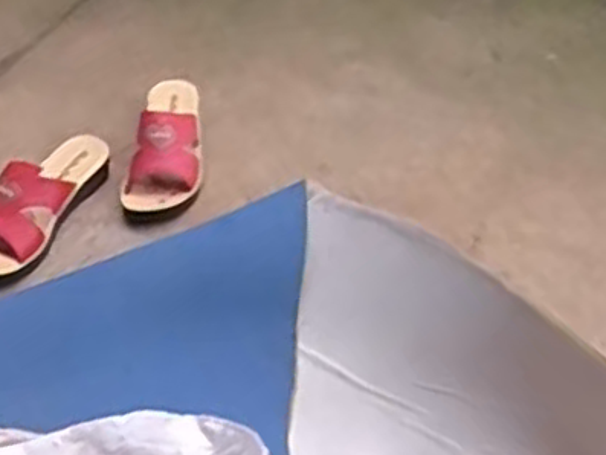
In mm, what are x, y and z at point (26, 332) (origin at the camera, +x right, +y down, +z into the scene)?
(-278, 105, 932)

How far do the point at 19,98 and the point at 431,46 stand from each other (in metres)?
0.553

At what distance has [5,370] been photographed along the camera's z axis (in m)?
0.922

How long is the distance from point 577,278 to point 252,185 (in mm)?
374

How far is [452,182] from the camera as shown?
44.93 inches

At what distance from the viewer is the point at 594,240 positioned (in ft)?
3.520

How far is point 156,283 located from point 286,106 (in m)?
0.361

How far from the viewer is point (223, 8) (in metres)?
1.353

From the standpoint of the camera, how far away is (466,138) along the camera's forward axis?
1.188 meters

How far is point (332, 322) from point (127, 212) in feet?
0.921

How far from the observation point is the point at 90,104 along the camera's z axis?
1.219 metres

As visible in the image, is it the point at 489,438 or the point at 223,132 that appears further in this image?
the point at 223,132

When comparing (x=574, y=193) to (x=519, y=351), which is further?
(x=574, y=193)

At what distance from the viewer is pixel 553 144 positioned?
118.1 centimetres

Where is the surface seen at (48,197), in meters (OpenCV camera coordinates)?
(-0.281, -0.033, 1.030)

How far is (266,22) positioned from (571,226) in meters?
0.517

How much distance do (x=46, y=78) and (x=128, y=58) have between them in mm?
113

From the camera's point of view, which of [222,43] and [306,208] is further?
[222,43]

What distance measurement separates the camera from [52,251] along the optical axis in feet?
3.414

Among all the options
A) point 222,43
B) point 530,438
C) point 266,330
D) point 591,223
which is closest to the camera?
point 530,438

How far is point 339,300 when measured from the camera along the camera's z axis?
948 millimetres

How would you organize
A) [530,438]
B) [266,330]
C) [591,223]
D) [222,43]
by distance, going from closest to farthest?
[530,438], [266,330], [591,223], [222,43]

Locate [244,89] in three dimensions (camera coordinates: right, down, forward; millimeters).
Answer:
(-76, -179, 1239)
